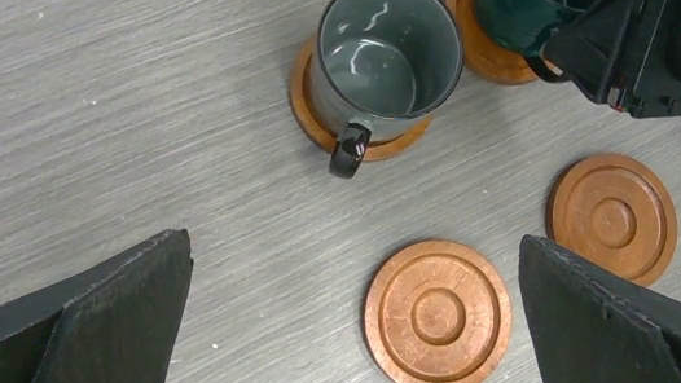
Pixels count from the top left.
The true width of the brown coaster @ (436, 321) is 0.108 m.
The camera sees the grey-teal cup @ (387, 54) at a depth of 0.412 m.
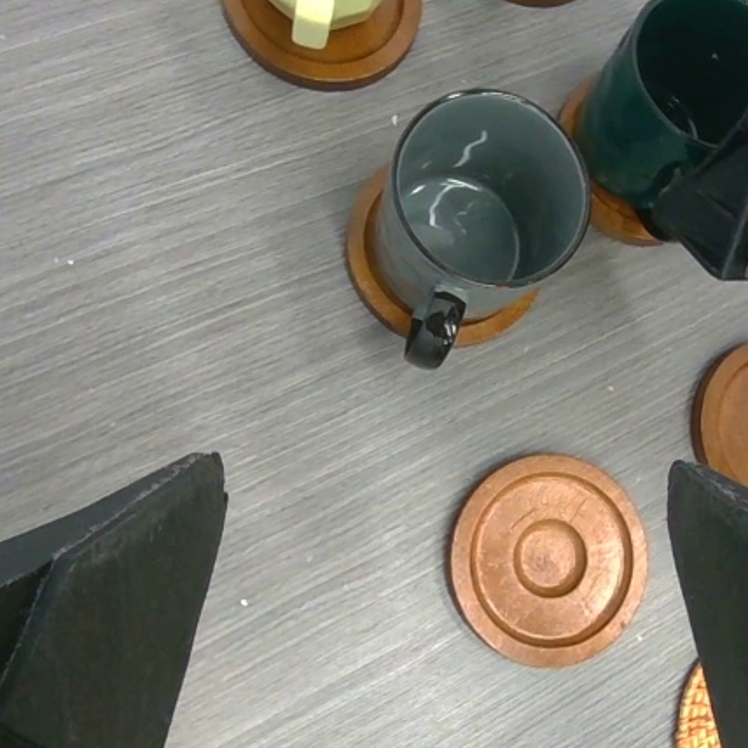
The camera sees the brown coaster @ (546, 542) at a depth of 0.399 m.
